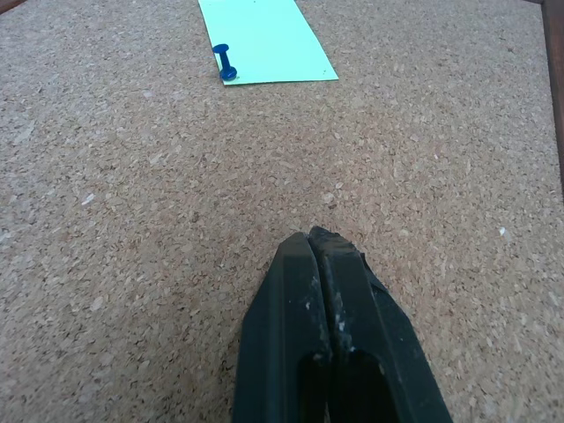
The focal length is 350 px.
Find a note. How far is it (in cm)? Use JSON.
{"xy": [265, 40], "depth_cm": 17.1}
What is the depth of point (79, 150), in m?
0.12
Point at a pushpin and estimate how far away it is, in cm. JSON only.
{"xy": [226, 63], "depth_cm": 14.6}
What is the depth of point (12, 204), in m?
0.11
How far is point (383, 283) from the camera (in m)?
0.10
